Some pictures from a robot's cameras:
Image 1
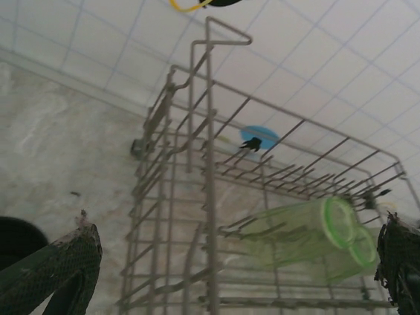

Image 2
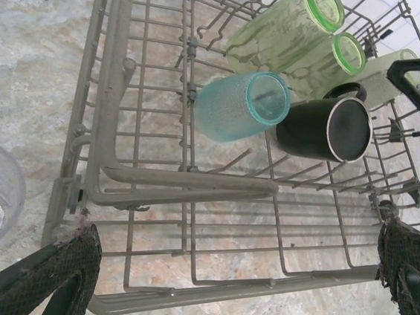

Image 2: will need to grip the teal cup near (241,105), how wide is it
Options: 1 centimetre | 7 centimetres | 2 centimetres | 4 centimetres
7 centimetres
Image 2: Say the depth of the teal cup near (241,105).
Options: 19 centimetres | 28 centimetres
28 centimetres
